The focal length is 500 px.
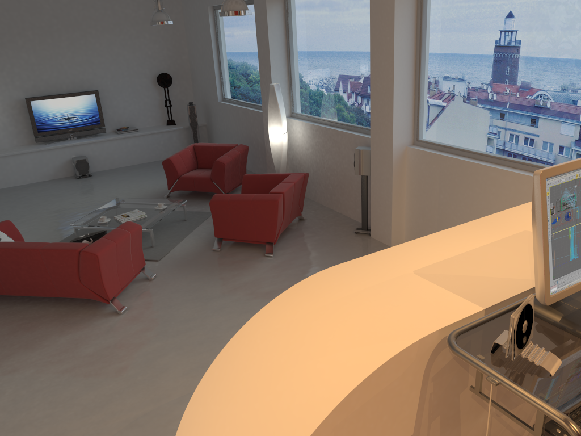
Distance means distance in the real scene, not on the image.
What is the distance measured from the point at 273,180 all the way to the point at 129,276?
2346 mm

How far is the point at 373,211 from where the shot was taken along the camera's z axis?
6.20 m

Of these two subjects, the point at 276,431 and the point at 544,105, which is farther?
the point at 544,105

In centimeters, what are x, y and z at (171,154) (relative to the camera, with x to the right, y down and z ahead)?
(-261, -139, 1105)

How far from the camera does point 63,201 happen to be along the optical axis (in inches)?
338

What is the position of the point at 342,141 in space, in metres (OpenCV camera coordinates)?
(0.70, -1.03, 6.79)

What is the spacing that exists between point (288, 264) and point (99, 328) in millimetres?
2116

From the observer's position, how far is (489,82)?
4.71m

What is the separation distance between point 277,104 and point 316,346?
246 inches

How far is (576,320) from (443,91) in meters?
4.24

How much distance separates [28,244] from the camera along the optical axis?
192 inches

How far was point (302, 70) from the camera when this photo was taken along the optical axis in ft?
24.6

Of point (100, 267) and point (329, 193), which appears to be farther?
point (329, 193)

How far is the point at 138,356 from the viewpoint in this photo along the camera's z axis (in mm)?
4289

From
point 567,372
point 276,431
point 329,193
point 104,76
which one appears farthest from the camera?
point 104,76

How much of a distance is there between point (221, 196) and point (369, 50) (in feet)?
8.25

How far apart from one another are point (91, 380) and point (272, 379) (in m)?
3.12

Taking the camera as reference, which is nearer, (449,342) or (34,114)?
(449,342)

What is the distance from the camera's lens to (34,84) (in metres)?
9.89

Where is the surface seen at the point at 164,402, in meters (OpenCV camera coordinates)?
(-0.94, 1.37, 3.74)

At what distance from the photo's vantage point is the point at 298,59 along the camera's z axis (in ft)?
24.7

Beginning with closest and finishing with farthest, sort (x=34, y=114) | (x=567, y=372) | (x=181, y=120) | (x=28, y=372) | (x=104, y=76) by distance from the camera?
1. (x=567, y=372)
2. (x=28, y=372)
3. (x=34, y=114)
4. (x=104, y=76)
5. (x=181, y=120)

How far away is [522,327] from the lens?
124 centimetres
